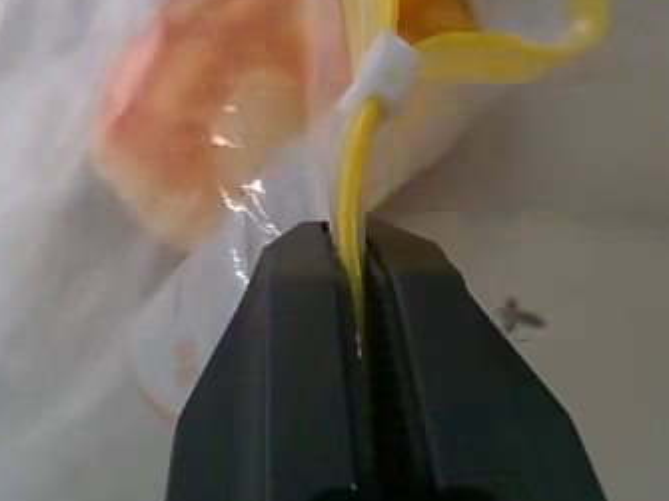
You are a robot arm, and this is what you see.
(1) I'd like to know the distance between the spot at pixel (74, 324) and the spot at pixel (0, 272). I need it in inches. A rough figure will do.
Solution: 1 inch
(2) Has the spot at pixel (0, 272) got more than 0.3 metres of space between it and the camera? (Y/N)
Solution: N
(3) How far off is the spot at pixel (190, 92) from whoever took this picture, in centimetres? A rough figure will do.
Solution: It's roughly 16 centimetres from the lens.
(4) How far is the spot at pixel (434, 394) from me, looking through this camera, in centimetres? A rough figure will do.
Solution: About 7 centimetres.
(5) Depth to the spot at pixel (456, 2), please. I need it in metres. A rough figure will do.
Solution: Somewhere near 0.17 metres.
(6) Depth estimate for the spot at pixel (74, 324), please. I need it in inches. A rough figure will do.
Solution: The camera is 7 inches from the spot at pixel (74, 324).
